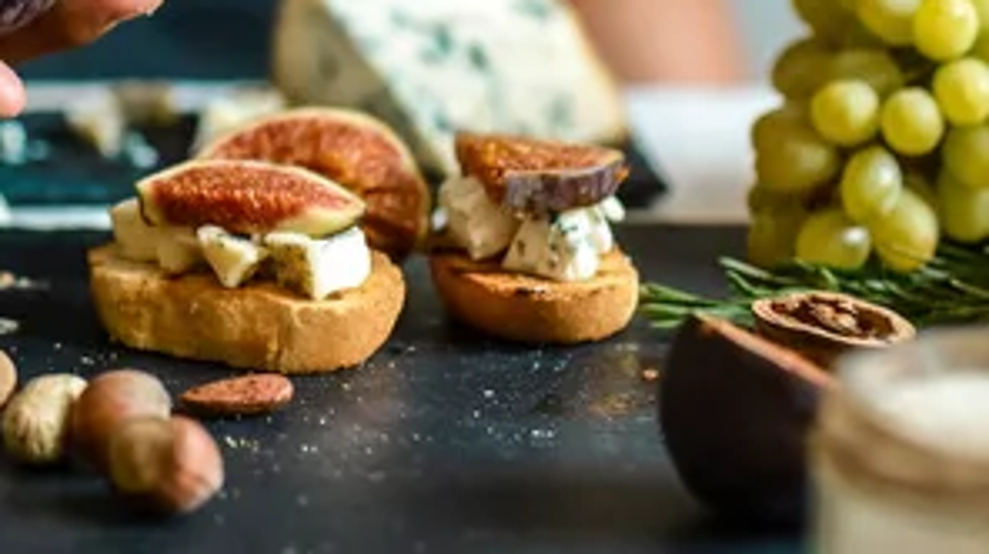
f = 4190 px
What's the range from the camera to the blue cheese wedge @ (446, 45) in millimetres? The blue cheese wedge @ (446, 45) sits about 1065 millimetres away.
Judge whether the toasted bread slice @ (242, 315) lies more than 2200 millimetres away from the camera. No.
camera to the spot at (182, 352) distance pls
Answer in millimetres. Maybe 880 millimetres.
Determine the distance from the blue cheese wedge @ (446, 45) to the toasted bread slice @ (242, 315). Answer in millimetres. They're about 211 millimetres apart.
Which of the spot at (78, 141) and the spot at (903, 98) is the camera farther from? It's the spot at (78, 141).
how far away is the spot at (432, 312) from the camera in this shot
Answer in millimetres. About 915 millimetres.
